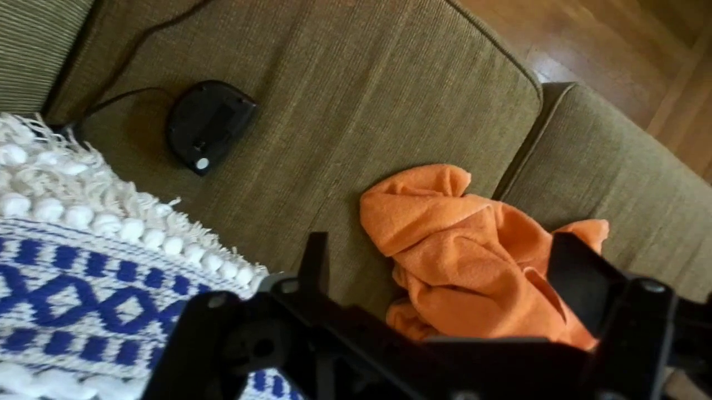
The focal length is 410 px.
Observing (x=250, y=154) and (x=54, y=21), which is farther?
(x=250, y=154)

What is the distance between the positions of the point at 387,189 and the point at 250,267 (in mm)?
202

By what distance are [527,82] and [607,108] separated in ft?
0.50

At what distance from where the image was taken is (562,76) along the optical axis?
3.543 ft

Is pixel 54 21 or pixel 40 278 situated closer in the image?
pixel 40 278

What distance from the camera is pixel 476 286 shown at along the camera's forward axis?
50.4 cm

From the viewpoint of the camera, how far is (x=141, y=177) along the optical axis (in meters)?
0.45

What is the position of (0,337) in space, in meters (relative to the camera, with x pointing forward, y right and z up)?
(0.263, -0.230, -0.088)

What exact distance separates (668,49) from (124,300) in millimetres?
1437

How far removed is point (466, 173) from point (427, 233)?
0.10m

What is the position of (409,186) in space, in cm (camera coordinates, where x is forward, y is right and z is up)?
(52.7, 6.6, 2.0)

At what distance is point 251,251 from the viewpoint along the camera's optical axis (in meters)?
0.51

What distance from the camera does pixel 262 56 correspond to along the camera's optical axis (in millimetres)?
459

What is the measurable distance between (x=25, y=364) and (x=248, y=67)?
1.097 feet

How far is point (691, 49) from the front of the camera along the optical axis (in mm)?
1173

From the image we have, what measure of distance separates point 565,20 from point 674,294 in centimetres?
114.4

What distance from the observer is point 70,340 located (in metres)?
0.28

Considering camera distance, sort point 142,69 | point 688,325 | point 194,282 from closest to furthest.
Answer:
point 688,325
point 194,282
point 142,69

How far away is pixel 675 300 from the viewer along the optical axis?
0.11m

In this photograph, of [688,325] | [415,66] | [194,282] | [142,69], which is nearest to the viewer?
[688,325]

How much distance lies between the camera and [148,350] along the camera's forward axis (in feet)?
1.00

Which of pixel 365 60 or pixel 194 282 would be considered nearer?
pixel 194 282

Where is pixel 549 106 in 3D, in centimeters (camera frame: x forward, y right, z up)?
(59.4, 27.8, 13.8)
